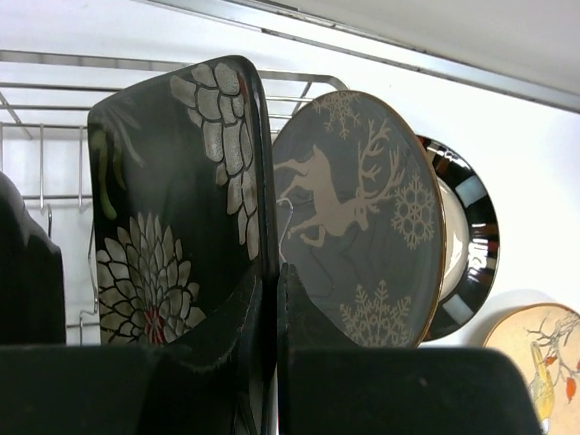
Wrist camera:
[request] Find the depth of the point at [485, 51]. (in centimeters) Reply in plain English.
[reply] The estimated depth of the point at [485, 51] from the camera is 50.9 centimeters.
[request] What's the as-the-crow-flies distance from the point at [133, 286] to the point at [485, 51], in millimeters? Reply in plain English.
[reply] A straight line from the point at [133, 286] to the point at [485, 51] would be 519 millimeters long.
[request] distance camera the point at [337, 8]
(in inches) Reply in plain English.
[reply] In camera coordinates, the point at [337, 8] has a depth of 18.0 inches.
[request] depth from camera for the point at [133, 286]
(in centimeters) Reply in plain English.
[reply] Seen from the camera, the point at [133, 286] lies at a depth of 19.5 centimeters.
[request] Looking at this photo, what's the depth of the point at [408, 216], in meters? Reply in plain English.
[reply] Along the camera's viewing axis, the point at [408, 216] is 0.239 meters out.
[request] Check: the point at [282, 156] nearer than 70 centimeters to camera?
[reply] Yes.
